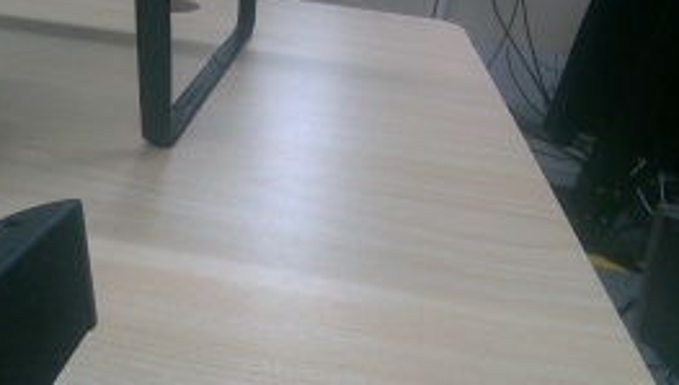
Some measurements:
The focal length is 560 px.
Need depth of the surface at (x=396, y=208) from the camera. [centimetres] 26.7 cm
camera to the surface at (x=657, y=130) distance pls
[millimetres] 1249 mm
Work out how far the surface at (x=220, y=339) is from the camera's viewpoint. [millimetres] 179 mm
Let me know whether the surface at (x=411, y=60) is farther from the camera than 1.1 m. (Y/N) N
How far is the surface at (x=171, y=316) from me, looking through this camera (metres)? 0.184 m
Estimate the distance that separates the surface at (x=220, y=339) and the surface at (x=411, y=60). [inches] 13.2 in
